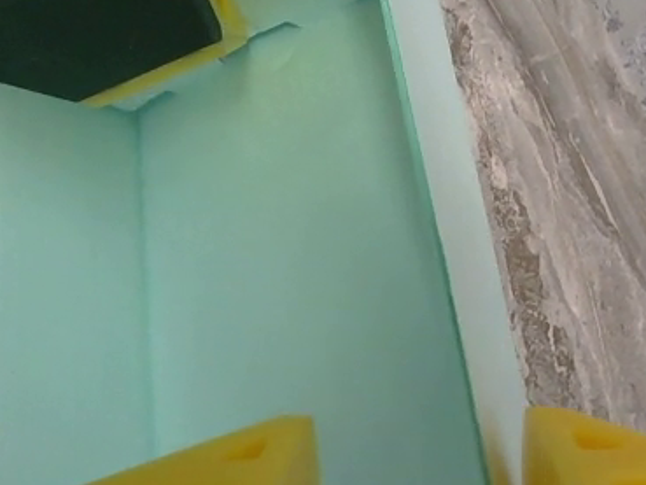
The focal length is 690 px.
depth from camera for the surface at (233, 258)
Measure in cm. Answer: The surface at (233, 258) sits about 16.4 cm away.
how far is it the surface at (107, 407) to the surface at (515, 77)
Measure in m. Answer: Roughly 0.279 m.
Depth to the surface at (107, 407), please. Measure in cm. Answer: Approximately 16.2 cm.
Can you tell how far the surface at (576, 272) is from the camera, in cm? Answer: Estimated at 35.2 cm.
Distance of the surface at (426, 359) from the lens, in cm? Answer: Maybe 12.9 cm.
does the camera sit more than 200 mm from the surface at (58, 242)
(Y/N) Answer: N.
